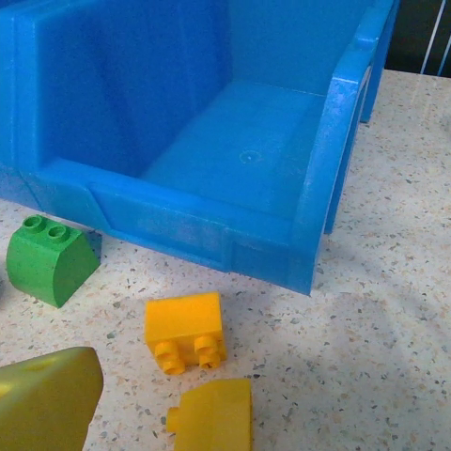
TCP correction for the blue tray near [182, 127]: left 3.1 inches, up 0.6 inches
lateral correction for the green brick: left
